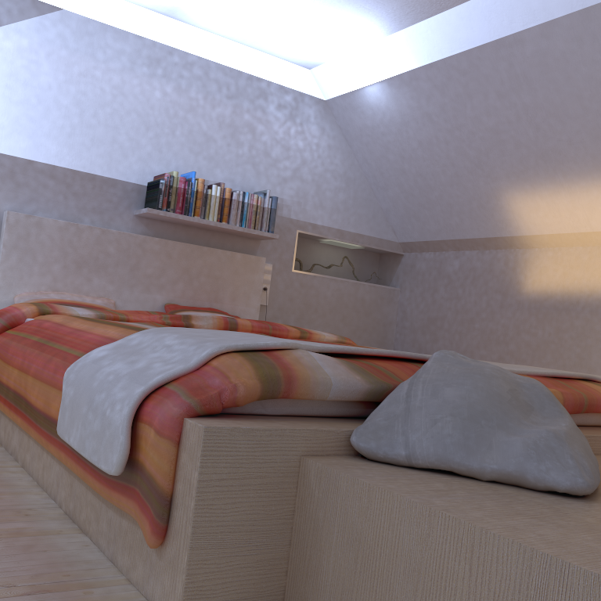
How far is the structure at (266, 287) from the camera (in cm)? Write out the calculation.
Edges: (269, 263), (264, 305)
Real span: about 29.3 cm
Span in pixels = sqrt((269 - 264)^2 + (305 - 263)^2) = 42 px
Focal length: about 690 px
Depth = focal length * real span / span in pixels = 690 * 29.3 / 42 = 481.4 cm
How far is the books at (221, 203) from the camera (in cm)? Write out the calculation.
Edges: (219, 183), (219, 222)
Real span: about 25.2 cm
Span in pixels = 222 - 183 = 39 px
Depth = focal length * real span / span in pixels = 690 * 25.2 / 39 = 445.8 cm
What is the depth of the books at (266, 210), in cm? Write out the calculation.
Edges: (265, 190), (272, 233)
Real span: about 29.1 cm
Span in pixels = sqrt((272 - 265)^2 + (233 - 190)^2) = 44 px
Depth = focal length * real span / span in pixels = 690 * 29.1 / 44 = 456.3 cm
